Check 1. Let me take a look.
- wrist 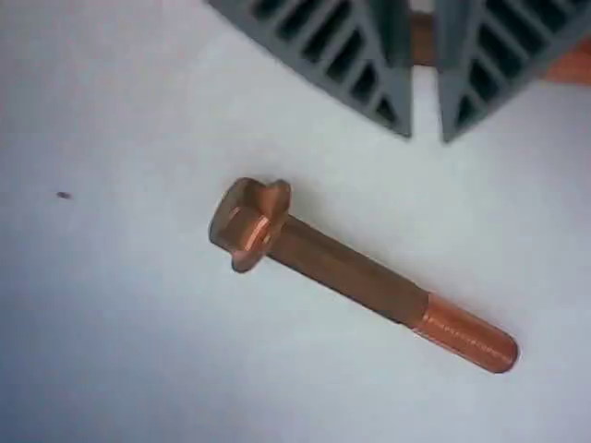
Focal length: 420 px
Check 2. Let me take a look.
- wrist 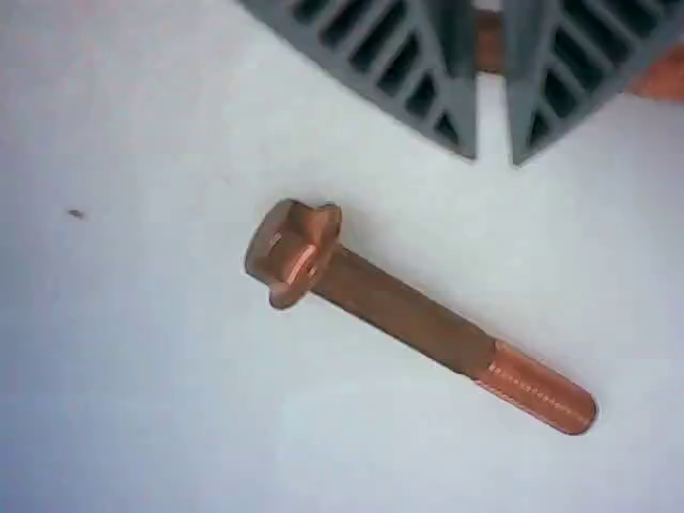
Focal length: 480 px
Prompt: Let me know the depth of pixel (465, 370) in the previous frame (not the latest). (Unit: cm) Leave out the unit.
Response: 15.8

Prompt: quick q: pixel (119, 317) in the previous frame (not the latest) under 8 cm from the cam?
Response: no

